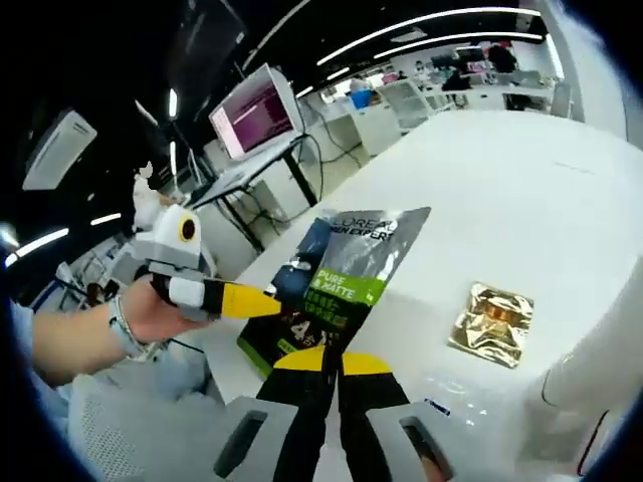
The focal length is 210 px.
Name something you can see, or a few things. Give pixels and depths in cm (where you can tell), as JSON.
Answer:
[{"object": "table", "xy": [522, 171]}, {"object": "small gold foil sachet", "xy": [491, 321], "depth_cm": 12.7}, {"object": "monitor", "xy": [255, 110], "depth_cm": 49.3}]

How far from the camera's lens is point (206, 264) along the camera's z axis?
114.3cm

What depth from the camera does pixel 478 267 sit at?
16.9 cm

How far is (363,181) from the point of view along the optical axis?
0.424 m

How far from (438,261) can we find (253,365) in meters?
0.222

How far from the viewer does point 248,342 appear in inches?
6.73

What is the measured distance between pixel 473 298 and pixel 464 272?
1.23 inches

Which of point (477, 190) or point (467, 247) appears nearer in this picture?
point (467, 247)

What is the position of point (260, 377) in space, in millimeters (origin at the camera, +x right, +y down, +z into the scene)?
(-75, 127, 179)

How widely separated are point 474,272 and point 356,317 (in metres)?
0.128

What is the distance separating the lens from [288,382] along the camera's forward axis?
0.072m

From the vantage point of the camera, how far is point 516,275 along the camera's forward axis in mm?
141

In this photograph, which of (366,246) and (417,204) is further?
(417,204)

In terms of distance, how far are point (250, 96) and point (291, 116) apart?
160mm

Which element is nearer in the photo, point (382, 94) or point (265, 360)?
point (265, 360)

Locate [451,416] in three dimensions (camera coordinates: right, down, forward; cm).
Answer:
(7.8, 11.0, 9.4)

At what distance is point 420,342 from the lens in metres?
0.147

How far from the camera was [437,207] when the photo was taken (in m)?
0.262
